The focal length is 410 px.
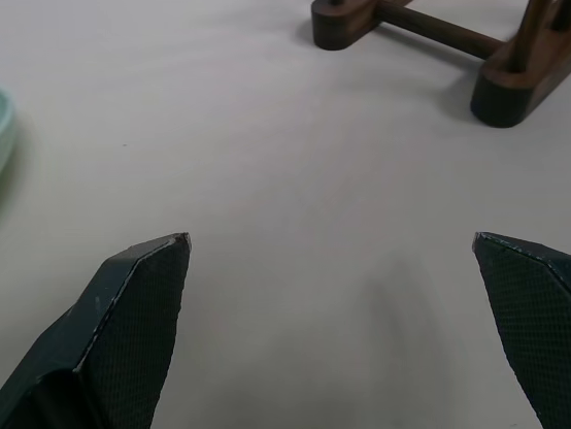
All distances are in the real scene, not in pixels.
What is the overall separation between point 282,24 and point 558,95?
149mm

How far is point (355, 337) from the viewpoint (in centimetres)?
12.0

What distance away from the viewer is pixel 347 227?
0.477ft

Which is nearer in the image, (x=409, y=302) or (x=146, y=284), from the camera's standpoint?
(x=146, y=284)

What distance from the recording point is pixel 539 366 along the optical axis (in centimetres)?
7.5

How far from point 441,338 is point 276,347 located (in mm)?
47

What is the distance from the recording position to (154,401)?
0.077 m

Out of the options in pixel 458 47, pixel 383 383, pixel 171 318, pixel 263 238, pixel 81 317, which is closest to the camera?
pixel 81 317

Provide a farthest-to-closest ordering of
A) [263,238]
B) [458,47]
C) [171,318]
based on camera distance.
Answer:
1. [458,47]
2. [263,238]
3. [171,318]

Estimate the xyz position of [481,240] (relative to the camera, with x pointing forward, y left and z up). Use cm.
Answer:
(9.7, -4.8, -0.6)

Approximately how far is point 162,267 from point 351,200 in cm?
8.6

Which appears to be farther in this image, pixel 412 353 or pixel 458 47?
pixel 458 47

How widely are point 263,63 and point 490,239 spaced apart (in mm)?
160

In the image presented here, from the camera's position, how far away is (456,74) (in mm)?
191

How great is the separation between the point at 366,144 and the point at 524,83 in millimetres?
65

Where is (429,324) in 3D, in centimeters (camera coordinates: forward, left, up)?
(11.9, -4.2, -3.2)

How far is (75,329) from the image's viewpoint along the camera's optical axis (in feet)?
0.202

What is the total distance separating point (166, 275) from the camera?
8.7cm

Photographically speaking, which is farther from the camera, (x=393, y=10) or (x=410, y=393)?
(x=393, y=10)

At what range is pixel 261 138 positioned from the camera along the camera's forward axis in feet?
0.588

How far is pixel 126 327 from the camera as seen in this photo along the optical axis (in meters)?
0.068

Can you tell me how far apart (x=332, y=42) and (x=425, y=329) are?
15.7 centimetres

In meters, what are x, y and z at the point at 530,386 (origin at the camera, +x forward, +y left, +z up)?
(0.079, -0.048, -0.034)
